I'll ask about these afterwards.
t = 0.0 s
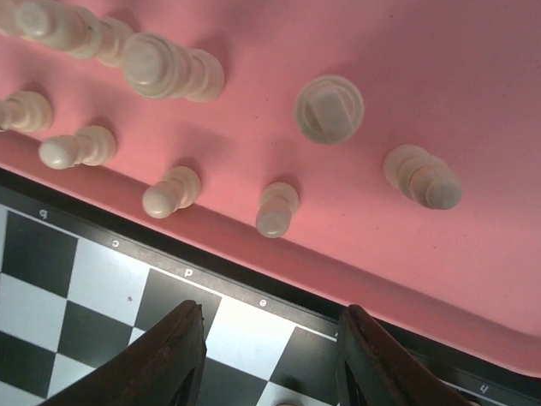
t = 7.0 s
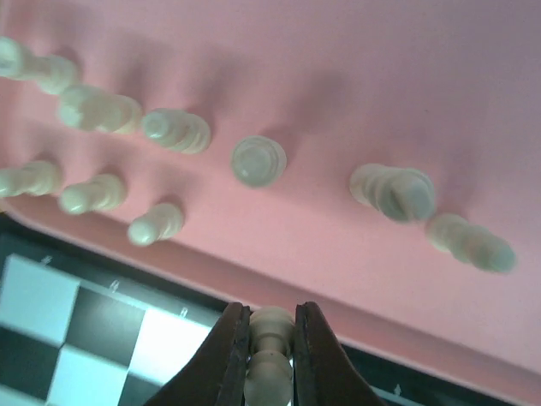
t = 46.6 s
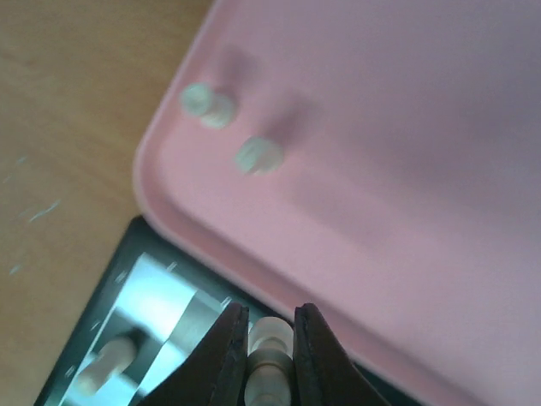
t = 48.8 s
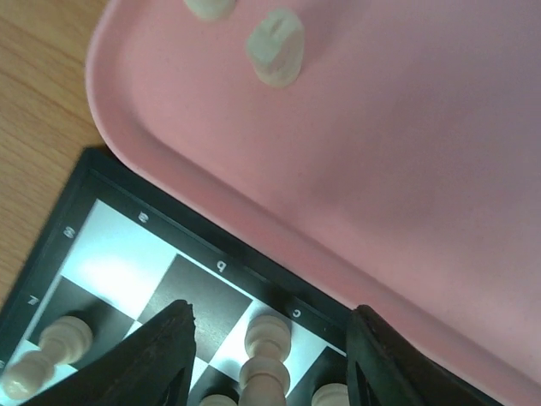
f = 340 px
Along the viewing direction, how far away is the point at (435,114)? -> 11.8 cm
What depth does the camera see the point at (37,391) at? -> 10.4 cm
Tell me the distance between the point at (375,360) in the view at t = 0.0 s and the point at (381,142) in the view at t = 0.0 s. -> 8.2 cm
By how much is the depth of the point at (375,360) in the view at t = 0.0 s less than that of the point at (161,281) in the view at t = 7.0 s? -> 7.9 cm
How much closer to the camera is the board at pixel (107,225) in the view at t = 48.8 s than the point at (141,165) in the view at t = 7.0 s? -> 3.2 cm
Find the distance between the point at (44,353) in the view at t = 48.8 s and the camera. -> 10.9 cm
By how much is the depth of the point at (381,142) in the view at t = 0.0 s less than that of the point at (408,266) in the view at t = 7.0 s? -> 2.3 cm
